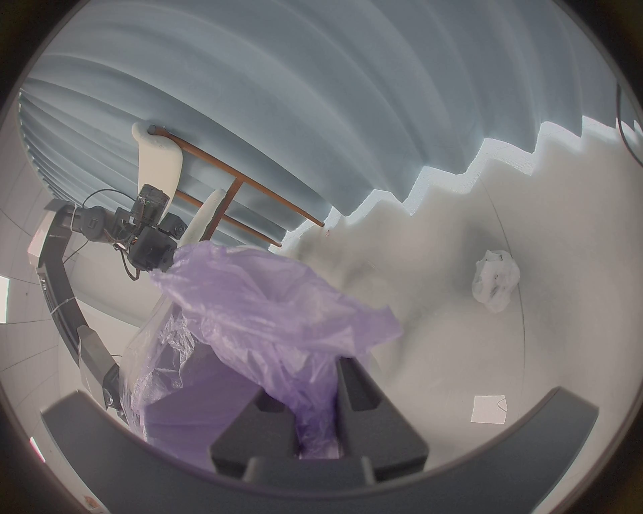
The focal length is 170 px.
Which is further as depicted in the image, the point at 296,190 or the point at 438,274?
the point at 296,190

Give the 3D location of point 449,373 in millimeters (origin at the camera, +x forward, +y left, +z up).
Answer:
(235, -237, -211)

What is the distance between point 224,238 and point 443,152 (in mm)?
1075

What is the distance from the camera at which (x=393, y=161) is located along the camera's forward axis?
37.7 centimetres

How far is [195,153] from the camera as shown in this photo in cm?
42.4

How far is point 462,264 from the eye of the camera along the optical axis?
29.8 cm

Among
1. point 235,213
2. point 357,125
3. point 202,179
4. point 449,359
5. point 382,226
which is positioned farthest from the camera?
point 235,213

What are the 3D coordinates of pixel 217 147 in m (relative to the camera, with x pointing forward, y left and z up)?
(0.431, 0.320, 0.342)

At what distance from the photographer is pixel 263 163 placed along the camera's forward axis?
50.6 cm

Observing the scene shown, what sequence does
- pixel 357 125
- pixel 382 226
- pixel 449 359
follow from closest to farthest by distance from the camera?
pixel 449 359 → pixel 357 125 → pixel 382 226

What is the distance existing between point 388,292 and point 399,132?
40.1 centimetres

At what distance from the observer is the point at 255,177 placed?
1.741ft

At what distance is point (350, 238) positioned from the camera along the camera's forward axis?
59.1 centimetres

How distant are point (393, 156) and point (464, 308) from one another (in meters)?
0.374

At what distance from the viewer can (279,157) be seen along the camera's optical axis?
42.5cm

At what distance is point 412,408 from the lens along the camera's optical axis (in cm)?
24.9

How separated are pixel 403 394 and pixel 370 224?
0.473 metres

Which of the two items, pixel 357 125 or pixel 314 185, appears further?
pixel 314 185

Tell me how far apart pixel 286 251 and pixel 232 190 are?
45.4 cm

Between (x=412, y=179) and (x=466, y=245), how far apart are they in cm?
23.6

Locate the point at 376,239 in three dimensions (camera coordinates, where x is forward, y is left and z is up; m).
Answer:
(0.506, -0.167, 0.056)

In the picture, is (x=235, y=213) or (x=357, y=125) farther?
(x=235, y=213)

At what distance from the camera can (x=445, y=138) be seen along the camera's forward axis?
0.911 feet
